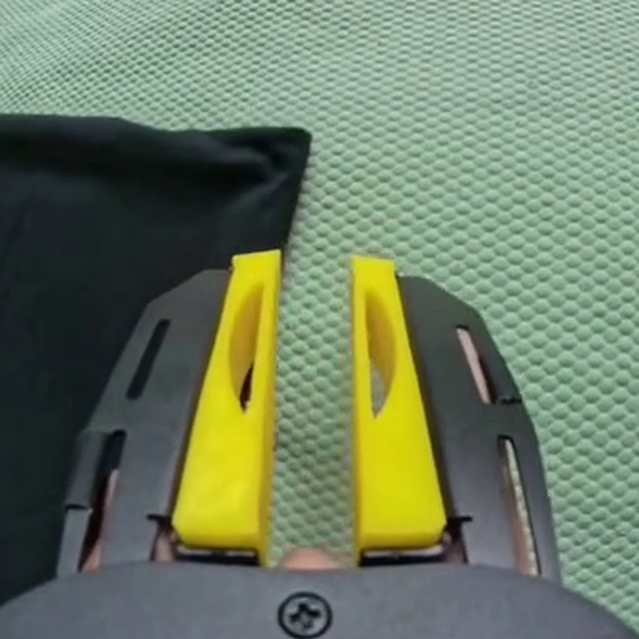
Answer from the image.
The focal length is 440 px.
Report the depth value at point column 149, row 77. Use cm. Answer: Roughly 26.9 centimetres.
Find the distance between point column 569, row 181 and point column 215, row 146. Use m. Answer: Estimated: 0.191 metres.
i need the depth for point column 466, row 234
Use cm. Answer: I'd say 20.2 centimetres.
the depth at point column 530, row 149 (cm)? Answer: It's roughly 20.1 centimetres from the lens.
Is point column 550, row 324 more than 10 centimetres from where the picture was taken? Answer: yes
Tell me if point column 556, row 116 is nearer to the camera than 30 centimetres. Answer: yes
